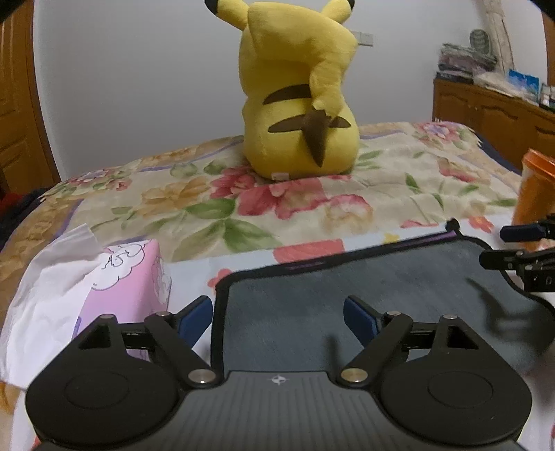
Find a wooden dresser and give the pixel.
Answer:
(492,111)

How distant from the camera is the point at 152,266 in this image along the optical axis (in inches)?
7.59

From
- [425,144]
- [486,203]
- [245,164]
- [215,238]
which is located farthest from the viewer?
[425,144]

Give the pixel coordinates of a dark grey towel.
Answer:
(345, 291)

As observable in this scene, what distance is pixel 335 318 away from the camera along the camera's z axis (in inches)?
7.46

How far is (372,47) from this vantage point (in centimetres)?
115.9

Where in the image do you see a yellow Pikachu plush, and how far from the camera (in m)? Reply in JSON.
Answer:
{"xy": [298, 90], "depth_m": 0.397}

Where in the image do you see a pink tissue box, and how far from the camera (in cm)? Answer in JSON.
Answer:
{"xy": [121, 278], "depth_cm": 16.6}

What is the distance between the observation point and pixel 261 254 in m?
0.274

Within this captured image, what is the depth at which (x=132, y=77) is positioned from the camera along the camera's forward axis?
1023 millimetres

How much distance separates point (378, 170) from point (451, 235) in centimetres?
25.6

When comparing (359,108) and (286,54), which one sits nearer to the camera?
(286,54)

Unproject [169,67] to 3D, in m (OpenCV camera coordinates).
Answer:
(-0.591, -0.920, 1.054)

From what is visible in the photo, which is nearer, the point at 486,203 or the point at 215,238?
the point at 215,238

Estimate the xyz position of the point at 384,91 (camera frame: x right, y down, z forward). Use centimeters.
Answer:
(65.8, -94.6, 134.5)

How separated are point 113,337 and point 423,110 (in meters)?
1.979

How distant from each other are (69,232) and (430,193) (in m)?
0.514

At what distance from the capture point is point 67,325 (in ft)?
0.391

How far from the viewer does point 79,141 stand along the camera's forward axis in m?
1.131

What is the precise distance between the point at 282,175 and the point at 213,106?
1.064m

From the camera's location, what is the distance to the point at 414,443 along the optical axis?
0.111ft
